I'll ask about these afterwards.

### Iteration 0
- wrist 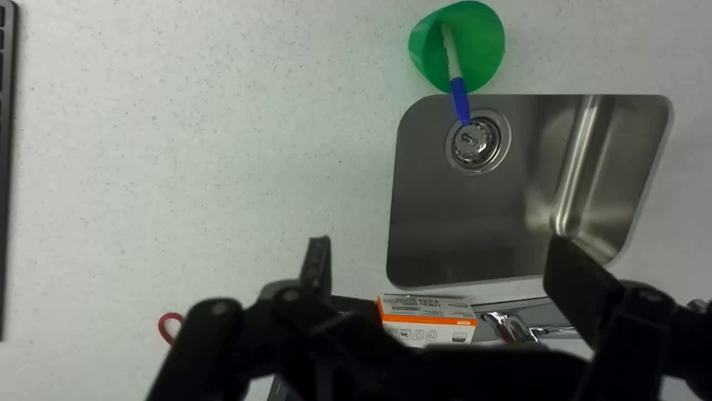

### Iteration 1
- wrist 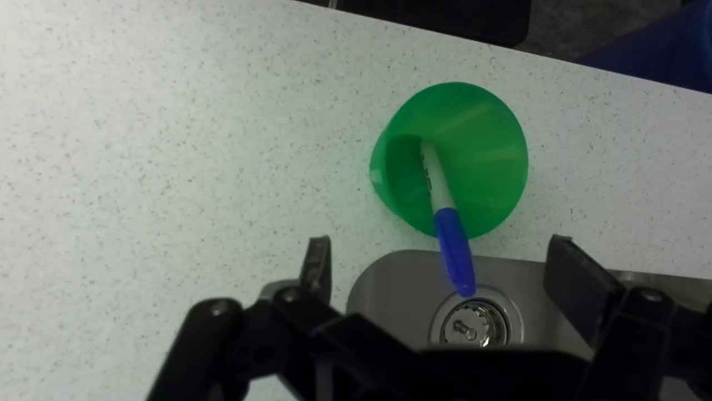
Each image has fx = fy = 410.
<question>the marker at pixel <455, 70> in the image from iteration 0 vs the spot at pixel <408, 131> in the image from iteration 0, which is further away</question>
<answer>the spot at pixel <408, 131> in the image from iteration 0</answer>
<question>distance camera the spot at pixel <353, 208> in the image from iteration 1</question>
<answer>27.0 cm</answer>
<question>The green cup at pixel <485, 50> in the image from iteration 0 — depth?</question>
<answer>38.1 cm</answer>
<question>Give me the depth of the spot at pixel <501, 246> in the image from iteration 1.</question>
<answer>29.4 cm</answer>
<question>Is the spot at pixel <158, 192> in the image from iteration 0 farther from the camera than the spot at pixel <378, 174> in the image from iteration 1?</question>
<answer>yep</answer>
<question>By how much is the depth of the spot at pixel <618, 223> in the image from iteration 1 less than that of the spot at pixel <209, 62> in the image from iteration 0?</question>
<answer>7.5 cm</answer>
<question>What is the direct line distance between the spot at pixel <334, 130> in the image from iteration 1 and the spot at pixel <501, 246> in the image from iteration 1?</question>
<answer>14.5 cm</answer>
